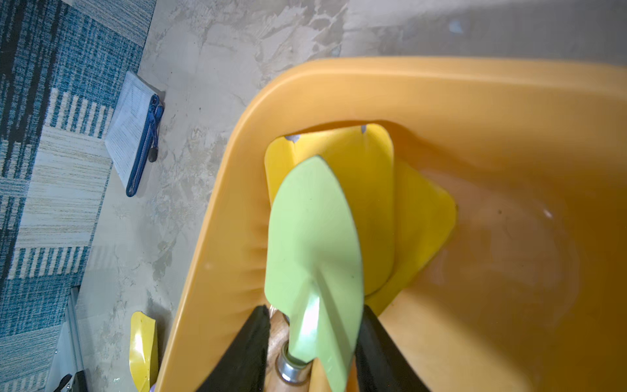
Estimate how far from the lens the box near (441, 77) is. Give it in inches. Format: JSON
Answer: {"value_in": 2.5}
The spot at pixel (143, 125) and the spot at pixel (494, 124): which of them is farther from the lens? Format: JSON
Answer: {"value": "spot at pixel (143, 125)"}
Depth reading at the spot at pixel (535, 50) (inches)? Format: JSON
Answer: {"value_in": 4.1}
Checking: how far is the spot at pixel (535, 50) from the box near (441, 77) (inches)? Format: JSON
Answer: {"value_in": 3.5}
